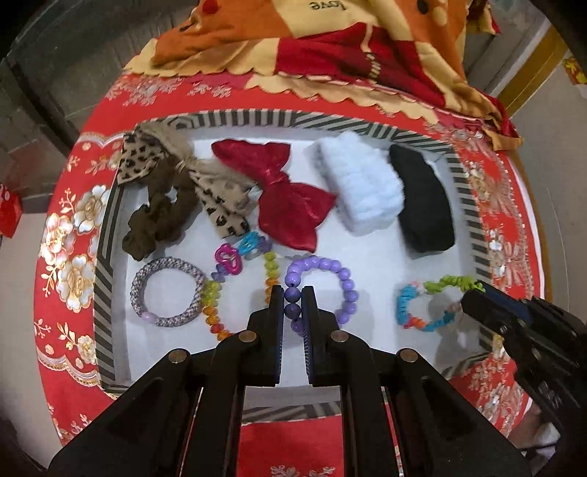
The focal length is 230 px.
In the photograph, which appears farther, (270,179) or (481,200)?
(481,200)

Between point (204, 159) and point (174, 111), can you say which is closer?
point (204, 159)

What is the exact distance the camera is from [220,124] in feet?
0.582

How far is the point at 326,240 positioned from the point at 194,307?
0.112 m

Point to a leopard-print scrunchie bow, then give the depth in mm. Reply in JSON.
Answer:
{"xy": [145, 160], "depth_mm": 154}

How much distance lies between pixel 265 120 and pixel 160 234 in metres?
0.128

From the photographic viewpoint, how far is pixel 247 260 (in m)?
0.167

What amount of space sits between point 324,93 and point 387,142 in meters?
0.103

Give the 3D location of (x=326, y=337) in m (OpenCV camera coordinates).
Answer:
(0.014, 0.038, 0.081)

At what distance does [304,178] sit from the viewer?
0.192 m

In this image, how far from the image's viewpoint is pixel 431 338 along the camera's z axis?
16.5 cm

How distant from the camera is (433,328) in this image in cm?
15.8

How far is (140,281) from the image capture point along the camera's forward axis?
0.146 metres

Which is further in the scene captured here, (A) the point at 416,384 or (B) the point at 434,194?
(B) the point at 434,194

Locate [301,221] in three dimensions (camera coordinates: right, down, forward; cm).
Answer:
(0.7, -1.2, 15.3)

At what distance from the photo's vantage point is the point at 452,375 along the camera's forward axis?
12.6 centimetres

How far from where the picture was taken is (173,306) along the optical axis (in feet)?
0.492

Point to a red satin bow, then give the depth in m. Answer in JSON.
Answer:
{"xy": [286, 198], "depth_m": 0.155}

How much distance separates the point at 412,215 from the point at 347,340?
0.140 meters

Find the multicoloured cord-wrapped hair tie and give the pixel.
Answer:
[429,305]

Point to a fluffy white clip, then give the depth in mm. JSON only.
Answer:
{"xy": [363, 184], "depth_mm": 160}

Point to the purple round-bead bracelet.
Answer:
[323,290]
